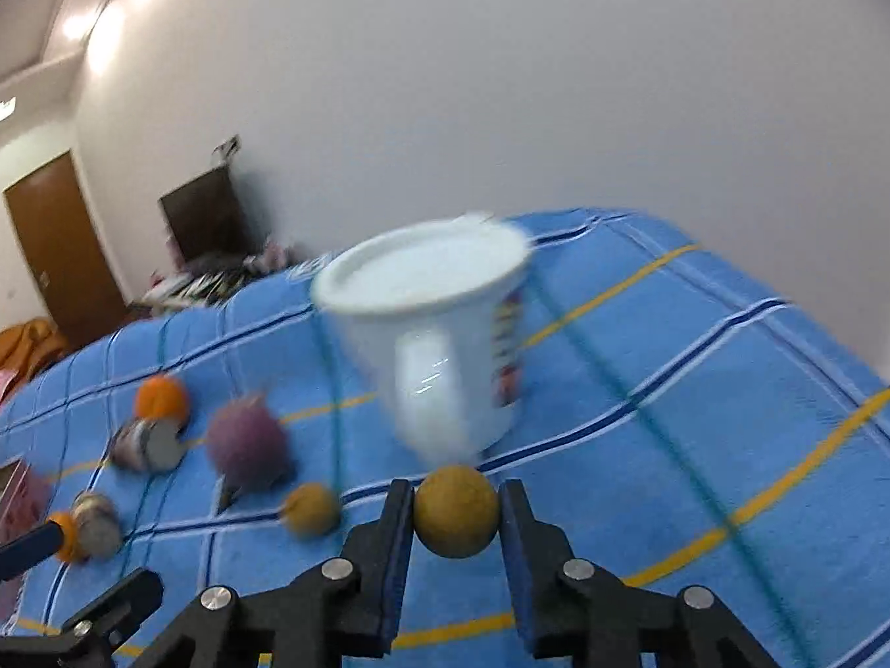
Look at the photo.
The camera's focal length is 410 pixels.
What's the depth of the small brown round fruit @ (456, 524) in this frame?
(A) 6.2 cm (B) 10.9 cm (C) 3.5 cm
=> B
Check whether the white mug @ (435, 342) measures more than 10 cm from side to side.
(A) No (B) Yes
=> A
